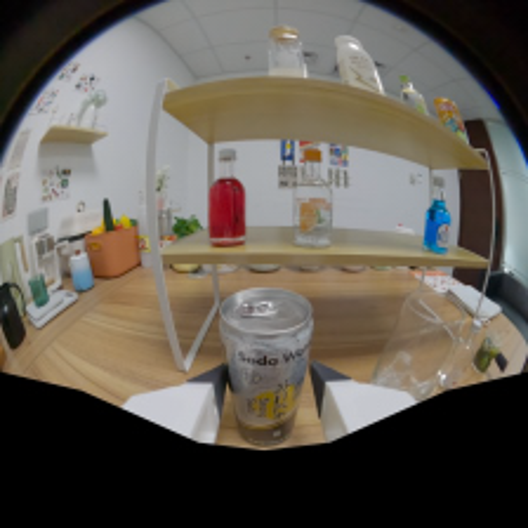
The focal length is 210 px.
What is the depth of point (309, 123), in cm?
22.7
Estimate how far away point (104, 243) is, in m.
0.488
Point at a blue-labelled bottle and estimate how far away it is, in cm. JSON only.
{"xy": [437, 218], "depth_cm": 17.7}
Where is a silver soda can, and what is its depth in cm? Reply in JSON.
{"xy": [267, 333], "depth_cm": 9.4}
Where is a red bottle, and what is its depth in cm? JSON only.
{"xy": [227, 194], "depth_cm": 18.5}
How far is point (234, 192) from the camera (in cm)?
18.7
